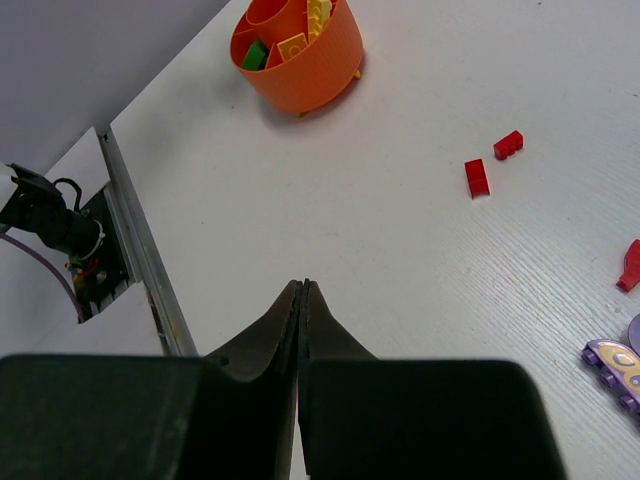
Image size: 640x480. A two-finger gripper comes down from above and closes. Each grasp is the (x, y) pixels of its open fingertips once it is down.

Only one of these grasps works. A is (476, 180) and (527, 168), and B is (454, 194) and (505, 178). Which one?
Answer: B

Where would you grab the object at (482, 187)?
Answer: [[456, 184], [498, 173]]

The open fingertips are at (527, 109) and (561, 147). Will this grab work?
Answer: No

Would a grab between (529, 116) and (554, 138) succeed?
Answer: No

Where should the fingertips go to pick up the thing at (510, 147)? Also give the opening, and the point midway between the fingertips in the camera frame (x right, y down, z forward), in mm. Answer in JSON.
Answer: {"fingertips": [[497, 137], [520, 160]], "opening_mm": 34, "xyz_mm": [176, -90, 362]}

